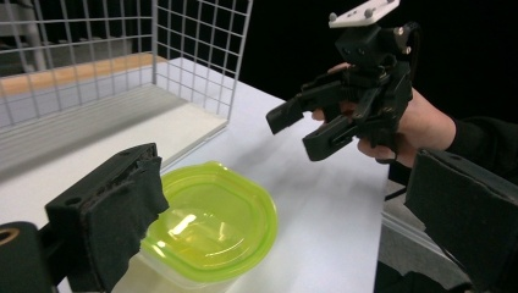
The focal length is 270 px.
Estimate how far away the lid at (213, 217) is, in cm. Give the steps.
Real size ≈ 9.1 cm
Opposite edges: (181, 275), (238, 174)
Size in the image = √((238 − 181)² + (275 − 174)²) = 116 px
Distance = focal length × real size / size in the image = 270 × 9.1 / 116 = 21.2 cm
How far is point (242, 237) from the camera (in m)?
0.202
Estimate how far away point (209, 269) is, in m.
0.174
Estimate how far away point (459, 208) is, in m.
0.074
